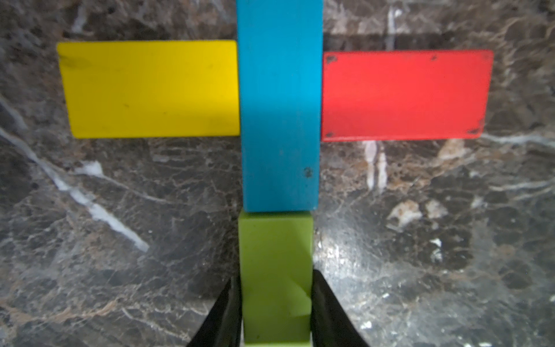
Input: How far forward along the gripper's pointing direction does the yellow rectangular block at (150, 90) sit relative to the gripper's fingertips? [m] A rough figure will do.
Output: Estimated 0.01m.
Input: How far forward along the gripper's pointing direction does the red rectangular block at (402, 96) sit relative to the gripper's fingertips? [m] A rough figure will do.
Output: Estimated 0.01m.
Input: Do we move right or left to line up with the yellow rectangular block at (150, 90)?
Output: That's left.
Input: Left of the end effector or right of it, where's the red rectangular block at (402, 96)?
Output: Easy: right.
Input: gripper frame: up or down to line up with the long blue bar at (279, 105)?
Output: Move up.
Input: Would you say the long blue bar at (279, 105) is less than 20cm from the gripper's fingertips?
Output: Yes
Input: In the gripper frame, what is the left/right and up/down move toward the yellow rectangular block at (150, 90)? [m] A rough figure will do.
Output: It's 0.04m left and 0.08m up.
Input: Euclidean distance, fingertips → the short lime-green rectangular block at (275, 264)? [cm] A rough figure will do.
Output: About 2cm straight-line.
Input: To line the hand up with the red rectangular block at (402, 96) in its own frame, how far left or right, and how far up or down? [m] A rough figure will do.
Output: Move the gripper 0.05m right and 0.08m up.
